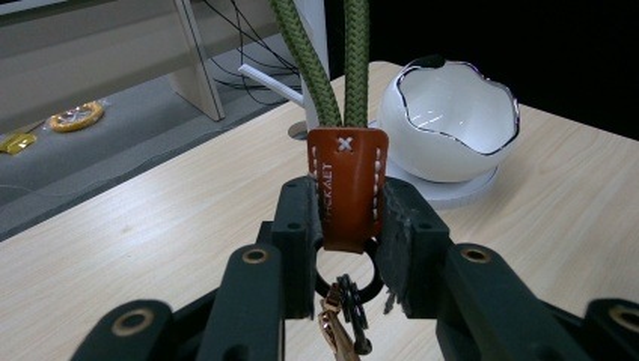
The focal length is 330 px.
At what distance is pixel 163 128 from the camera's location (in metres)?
2.104

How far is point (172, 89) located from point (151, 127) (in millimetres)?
504

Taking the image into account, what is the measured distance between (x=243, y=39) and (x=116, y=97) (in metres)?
1.290

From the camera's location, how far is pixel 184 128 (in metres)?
2.084

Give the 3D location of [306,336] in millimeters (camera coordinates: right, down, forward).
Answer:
(-10, 122, 255)

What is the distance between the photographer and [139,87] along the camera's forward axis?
259.4 centimetres

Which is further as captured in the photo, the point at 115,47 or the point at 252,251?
the point at 115,47

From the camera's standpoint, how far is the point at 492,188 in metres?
0.355

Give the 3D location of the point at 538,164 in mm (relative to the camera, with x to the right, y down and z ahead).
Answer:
(254, -19, 377)

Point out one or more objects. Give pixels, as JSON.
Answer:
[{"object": "green rope keychain", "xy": [347, 184]}]

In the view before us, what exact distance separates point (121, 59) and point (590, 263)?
6.174 ft

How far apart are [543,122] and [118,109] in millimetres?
2654

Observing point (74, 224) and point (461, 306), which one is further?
point (74, 224)

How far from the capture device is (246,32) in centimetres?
188.2

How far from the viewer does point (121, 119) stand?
7.346 ft

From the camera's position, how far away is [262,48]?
2334 millimetres

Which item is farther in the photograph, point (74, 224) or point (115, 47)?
point (115, 47)

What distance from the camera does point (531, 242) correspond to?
11.86 inches
